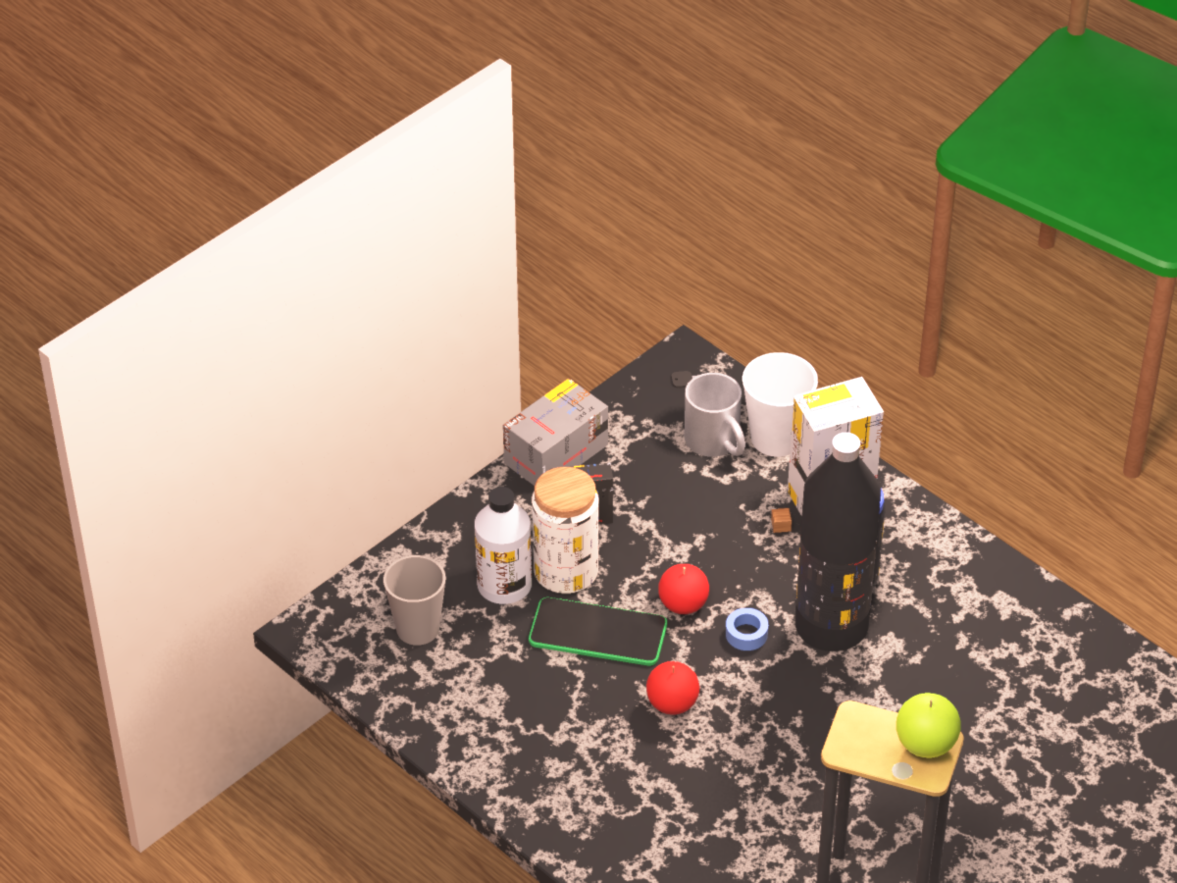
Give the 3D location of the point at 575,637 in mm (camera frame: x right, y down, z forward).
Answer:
(-16, 231, 3638)

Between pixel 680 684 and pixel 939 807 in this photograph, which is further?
pixel 680 684

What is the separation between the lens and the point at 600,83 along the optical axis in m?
5.517

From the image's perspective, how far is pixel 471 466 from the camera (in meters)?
4.457

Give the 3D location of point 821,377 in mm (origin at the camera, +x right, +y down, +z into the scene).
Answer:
(379, -104, 5002)

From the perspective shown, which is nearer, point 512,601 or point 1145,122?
point 512,601

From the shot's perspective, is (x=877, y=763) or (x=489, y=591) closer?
(x=877, y=763)

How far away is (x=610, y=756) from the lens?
138.77 inches

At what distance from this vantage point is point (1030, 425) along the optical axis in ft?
16.158

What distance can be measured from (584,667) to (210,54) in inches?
90.24

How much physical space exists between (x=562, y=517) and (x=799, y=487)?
0.332 metres

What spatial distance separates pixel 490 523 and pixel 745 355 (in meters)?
1.499

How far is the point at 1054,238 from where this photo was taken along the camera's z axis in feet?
17.072

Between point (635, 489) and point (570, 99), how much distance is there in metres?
1.805

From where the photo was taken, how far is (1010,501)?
481.0 centimetres

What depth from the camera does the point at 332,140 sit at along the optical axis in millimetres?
5413

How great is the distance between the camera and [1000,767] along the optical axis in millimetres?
3511
